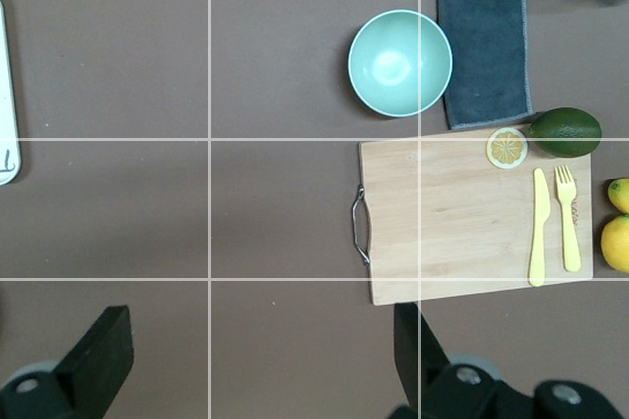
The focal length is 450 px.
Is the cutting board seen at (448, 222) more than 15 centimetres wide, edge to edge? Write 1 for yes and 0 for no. 1
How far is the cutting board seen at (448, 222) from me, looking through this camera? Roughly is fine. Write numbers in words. Sixty-three centimetres.
